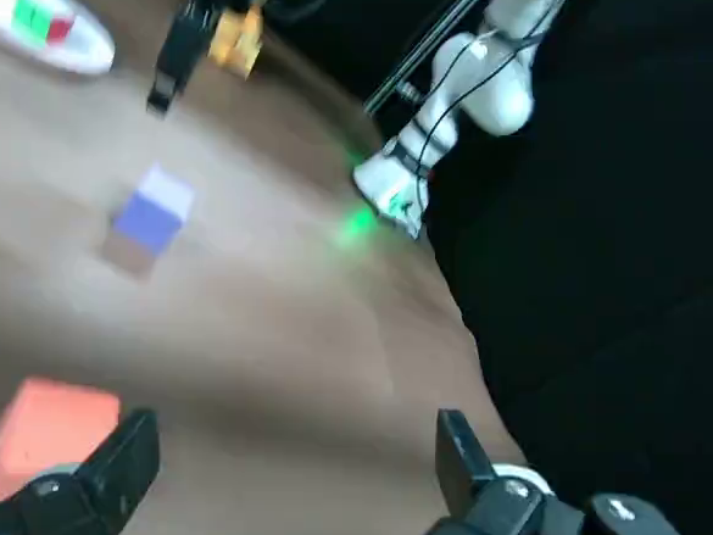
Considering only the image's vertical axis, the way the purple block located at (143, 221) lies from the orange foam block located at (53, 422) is up.
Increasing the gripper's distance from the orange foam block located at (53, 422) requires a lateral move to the right.
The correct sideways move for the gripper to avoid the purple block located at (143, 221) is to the right.
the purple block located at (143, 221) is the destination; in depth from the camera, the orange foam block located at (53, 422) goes farther
